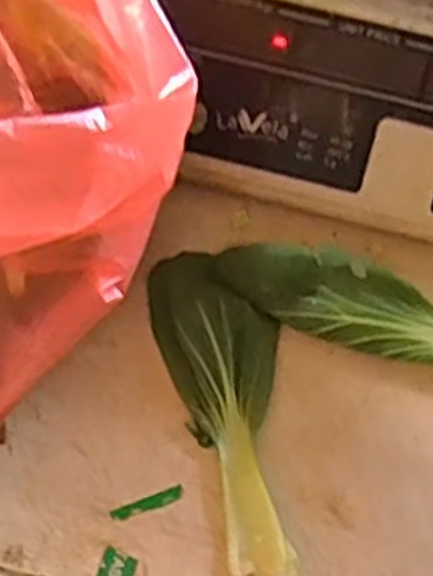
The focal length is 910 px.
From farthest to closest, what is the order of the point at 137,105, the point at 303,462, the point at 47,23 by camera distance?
the point at 303,462 → the point at 47,23 → the point at 137,105

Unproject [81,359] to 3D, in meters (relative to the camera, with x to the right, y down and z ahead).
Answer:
(-0.074, 0.040, 0.502)

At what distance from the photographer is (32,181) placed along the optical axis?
0.351 meters

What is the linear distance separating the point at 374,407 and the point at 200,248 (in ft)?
0.452

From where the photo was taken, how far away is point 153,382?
49.8 cm

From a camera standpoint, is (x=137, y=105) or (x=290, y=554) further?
(x=290, y=554)

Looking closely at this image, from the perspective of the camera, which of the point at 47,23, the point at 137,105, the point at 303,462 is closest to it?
the point at 137,105

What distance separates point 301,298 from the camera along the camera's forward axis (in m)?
0.512

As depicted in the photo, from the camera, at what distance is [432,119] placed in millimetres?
510

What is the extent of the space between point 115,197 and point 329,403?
0.187 m

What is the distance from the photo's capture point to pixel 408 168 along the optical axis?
1.692ft

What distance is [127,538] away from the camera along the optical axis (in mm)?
463

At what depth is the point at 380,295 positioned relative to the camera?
511mm

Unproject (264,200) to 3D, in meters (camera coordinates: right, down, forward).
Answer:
(0.028, -0.050, 0.539)

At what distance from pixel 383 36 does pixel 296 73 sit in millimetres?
49

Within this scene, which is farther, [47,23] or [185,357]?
[185,357]

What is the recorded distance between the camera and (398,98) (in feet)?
1.668

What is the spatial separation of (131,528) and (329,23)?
0.938 ft

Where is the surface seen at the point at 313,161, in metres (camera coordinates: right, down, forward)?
(0.054, -0.069, 0.523)

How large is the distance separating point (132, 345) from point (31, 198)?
0.169 m

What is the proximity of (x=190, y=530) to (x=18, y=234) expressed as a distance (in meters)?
0.192

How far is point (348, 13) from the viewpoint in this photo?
0.504 metres
